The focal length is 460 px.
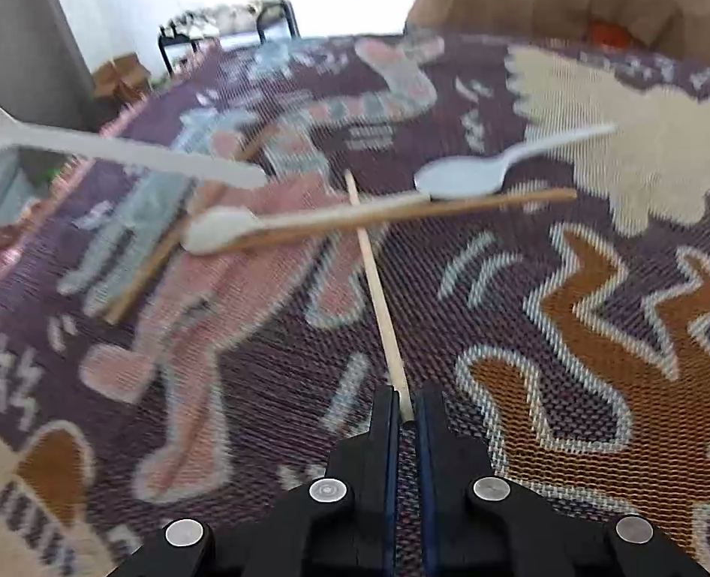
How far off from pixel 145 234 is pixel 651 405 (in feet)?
0.998

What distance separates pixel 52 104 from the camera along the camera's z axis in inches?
81.64

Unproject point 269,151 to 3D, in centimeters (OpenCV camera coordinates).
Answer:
(-6.3, -9.7, 31.9)

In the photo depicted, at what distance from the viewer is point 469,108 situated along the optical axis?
1.025ft

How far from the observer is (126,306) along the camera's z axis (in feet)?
0.812

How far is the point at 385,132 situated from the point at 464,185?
88 mm

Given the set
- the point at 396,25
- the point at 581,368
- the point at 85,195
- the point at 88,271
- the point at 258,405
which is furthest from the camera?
the point at 396,25

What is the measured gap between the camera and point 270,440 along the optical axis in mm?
178

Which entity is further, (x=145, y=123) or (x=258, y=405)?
(x=145, y=123)

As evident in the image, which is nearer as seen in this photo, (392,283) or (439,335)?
(439,335)

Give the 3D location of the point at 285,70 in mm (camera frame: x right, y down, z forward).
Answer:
(-74, -217, 426)

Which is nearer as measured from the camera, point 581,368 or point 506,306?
point 581,368

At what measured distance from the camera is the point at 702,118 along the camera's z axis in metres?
0.261

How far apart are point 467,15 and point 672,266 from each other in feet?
1.617

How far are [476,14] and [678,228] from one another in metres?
0.465

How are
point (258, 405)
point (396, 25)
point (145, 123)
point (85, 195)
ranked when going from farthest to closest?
point (396, 25)
point (145, 123)
point (85, 195)
point (258, 405)

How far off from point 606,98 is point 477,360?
0.825 feet

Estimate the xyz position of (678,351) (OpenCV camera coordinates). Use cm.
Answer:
(13.7, 2.8, 16.1)

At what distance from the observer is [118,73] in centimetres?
221.9

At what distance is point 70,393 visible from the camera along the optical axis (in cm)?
21.5

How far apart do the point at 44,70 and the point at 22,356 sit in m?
2.612

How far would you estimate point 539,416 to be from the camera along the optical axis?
161mm

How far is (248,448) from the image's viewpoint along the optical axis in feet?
0.585
